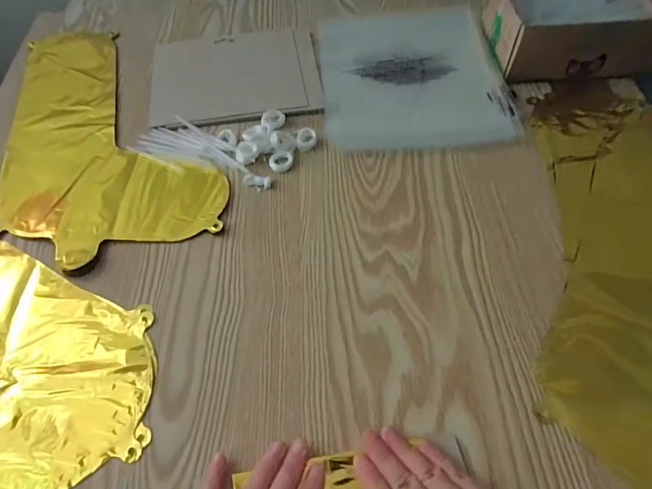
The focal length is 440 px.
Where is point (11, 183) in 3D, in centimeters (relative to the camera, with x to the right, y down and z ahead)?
(-35.0, -6.8, 46.1)

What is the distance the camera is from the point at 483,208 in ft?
1.47

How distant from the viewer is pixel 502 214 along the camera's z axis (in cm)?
44.4

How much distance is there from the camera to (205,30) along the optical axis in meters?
0.64

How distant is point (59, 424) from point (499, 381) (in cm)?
34.8

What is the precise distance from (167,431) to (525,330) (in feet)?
0.98

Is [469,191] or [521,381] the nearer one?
[521,381]

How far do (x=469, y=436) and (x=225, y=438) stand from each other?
0.595ft

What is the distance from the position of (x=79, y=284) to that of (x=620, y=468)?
0.46 meters

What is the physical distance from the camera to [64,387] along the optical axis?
34.4 centimetres

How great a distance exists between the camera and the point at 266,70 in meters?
0.57

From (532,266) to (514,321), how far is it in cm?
6.1

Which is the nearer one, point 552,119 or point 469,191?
point 469,191

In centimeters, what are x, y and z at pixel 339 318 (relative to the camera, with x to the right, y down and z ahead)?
(1.1, 6.4, 38.0)

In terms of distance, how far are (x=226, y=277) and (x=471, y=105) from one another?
1.124 ft

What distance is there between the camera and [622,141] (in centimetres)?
49.1

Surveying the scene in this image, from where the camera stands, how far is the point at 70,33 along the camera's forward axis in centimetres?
63.6

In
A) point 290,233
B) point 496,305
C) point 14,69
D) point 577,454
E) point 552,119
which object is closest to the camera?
point 577,454

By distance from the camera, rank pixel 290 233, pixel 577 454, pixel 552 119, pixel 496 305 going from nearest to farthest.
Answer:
pixel 577 454, pixel 496 305, pixel 290 233, pixel 552 119

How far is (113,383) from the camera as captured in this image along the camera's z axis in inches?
13.60

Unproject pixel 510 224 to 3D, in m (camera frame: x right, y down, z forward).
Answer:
(0.178, -0.019, 0.437)

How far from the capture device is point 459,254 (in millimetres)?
417

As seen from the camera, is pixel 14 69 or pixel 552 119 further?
pixel 14 69
